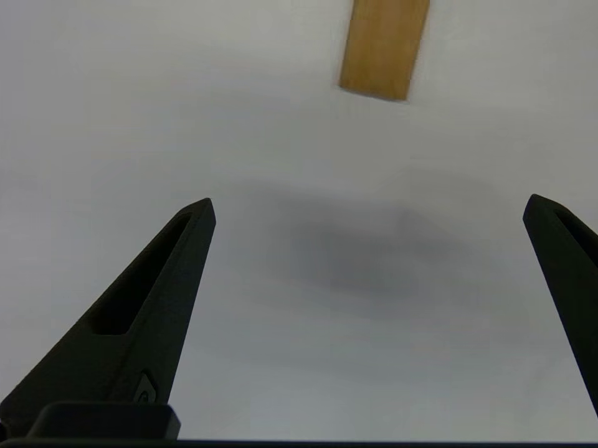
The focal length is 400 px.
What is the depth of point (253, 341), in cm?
26.3
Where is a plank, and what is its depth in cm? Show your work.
Location: (385, 49)
Endpoints: (347, 38), (418, 52)
Size in the image = √((418 − 347)² + (52 − 38)²) = 72 px
True size ≈ 3.5 cm
Depth = focal length × true size / size in the image = 400 × 3.5 / 72 = 19.4 cm
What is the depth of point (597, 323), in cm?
8.8
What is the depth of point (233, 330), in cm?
26.0
